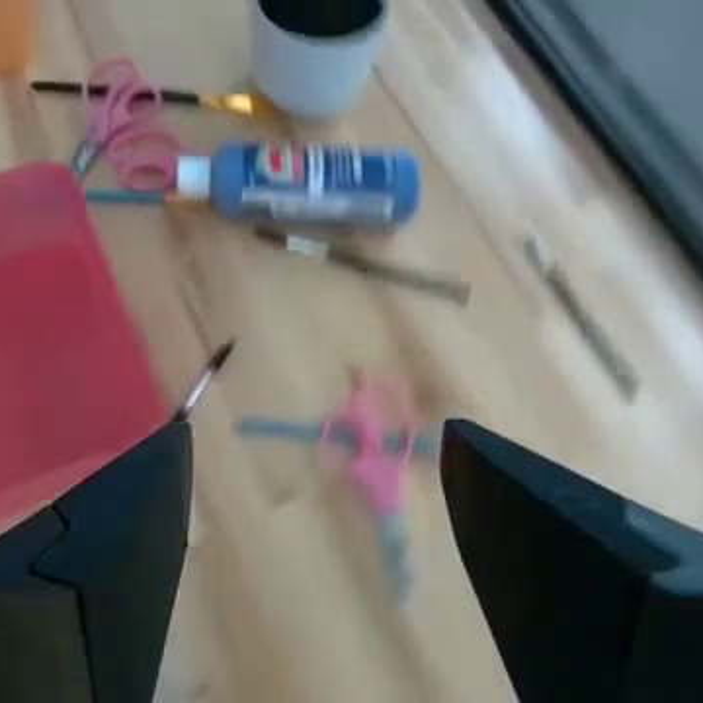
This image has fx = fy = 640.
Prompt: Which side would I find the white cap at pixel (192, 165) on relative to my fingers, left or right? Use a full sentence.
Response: The white cap at pixel (192, 165) is positioned to the gripper's left.

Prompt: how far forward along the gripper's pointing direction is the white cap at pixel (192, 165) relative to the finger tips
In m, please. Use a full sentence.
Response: In the pointing direction, the distance still to close between the jaws and the white cap at pixel (192, 165) is 0.349m.

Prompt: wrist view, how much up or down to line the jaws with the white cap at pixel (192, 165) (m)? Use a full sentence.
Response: Seen from the wrist camera, the white cap at pixel (192, 165) sits off the gripper axis vertically, at 0.019m up.

